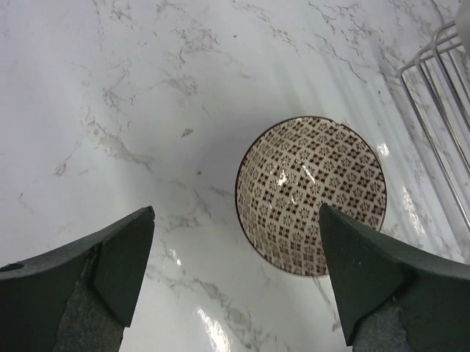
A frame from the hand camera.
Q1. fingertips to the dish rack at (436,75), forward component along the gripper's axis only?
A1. 8 inches

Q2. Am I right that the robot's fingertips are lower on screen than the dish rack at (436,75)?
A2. Yes

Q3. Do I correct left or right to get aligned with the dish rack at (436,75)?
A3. Right

